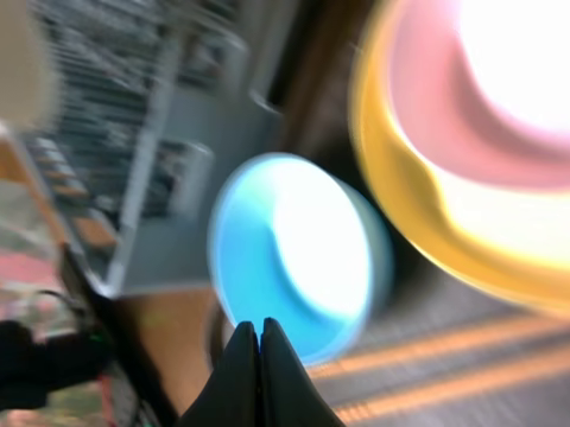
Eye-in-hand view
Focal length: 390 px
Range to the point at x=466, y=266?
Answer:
7.5 in
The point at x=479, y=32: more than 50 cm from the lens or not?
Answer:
nope
